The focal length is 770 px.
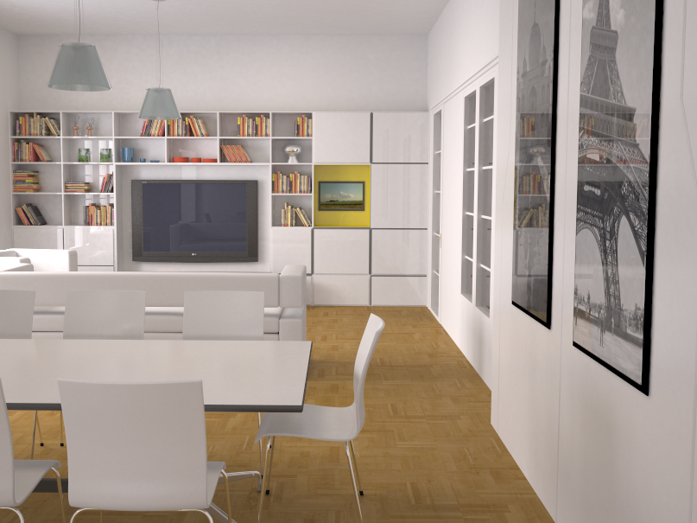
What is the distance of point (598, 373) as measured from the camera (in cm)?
302

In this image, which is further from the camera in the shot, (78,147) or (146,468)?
(78,147)

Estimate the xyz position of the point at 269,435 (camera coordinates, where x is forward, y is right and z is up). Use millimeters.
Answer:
(3327, -341, -752)

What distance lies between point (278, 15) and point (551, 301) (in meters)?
6.15

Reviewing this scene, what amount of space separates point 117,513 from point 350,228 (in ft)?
21.3

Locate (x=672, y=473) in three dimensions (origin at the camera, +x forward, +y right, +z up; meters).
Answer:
(2.37, 0.98, -0.64)

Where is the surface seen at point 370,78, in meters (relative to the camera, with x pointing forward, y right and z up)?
(9.99, 0.28, 2.40)

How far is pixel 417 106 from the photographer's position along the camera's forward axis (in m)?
10.0

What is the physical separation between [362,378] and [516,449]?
1.50 meters

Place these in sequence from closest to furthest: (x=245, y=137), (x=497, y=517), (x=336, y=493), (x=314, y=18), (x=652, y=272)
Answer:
(x=652, y=272), (x=497, y=517), (x=336, y=493), (x=314, y=18), (x=245, y=137)

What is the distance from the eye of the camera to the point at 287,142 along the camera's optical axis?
32.7ft

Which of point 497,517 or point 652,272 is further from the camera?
point 497,517

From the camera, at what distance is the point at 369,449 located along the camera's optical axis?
4553mm

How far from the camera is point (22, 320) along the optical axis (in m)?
4.45

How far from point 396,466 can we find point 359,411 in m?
1.09

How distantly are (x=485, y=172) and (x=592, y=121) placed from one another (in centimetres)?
331

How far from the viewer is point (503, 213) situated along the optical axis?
470 cm

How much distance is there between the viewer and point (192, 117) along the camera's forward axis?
382 inches

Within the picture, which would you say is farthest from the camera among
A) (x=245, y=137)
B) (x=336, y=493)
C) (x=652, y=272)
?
(x=245, y=137)

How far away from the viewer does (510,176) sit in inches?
178

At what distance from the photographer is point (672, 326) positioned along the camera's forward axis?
2.37m

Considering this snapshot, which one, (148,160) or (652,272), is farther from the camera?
(148,160)

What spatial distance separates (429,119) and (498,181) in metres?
4.79
